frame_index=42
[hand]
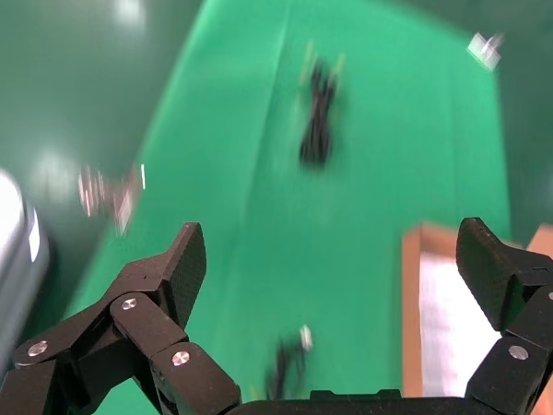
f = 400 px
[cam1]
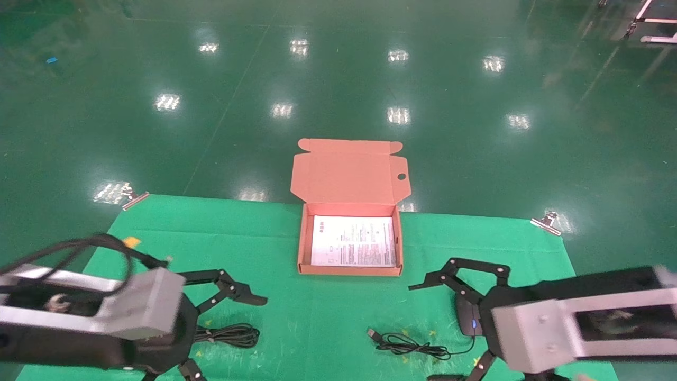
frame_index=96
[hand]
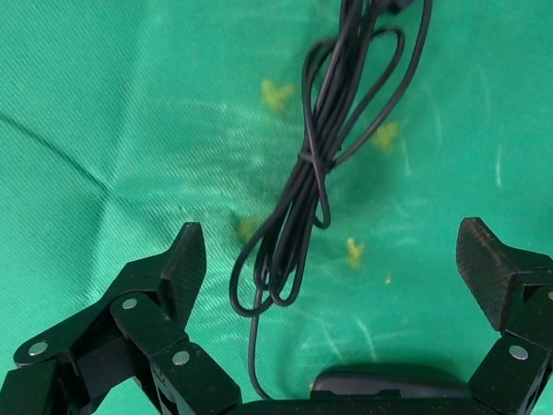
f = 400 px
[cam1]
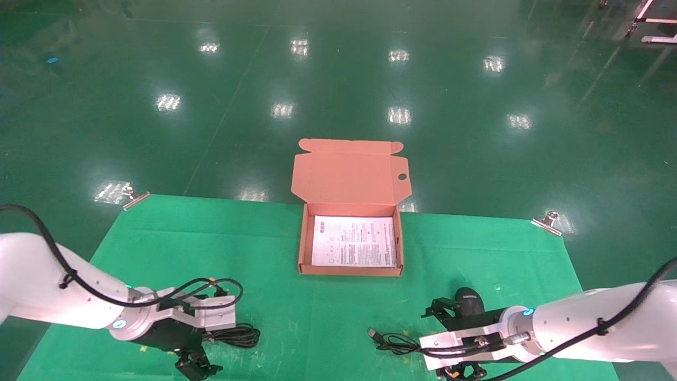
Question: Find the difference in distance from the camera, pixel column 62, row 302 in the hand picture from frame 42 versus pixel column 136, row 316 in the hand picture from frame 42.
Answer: From the camera, pixel column 62, row 302 in the hand picture from frame 42 is more distant than pixel column 136, row 316 in the hand picture from frame 42 by 33.3 cm.

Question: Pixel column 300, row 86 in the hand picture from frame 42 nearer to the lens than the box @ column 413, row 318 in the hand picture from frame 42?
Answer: no

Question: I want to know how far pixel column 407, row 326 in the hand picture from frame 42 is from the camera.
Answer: Along the camera's viewing axis, pixel column 407, row 326 in the hand picture from frame 42 is 52.4 cm out.

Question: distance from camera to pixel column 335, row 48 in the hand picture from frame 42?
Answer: The camera is separated from pixel column 335, row 48 in the hand picture from frame 42 by 68.7 cm.

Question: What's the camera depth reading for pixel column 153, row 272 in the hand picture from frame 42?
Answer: Along the camera's viewing axis, pixel column 153, row 272 in the hand picture from frame 42 is 11.6 cm out.

